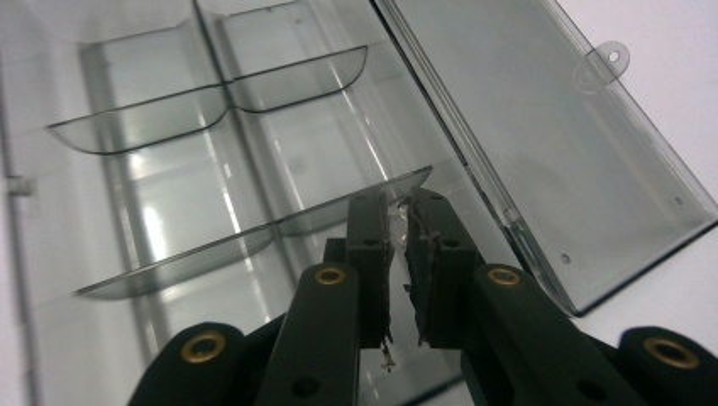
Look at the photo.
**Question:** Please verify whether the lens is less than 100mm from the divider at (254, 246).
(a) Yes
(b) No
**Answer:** b

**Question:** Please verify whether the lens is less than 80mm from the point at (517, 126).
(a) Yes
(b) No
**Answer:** b

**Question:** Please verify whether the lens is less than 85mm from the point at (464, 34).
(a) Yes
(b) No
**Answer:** b

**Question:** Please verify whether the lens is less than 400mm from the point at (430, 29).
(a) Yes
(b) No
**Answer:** a

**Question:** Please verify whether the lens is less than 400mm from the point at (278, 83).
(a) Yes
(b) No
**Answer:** a

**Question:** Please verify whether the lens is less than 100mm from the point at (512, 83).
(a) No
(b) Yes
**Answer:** a

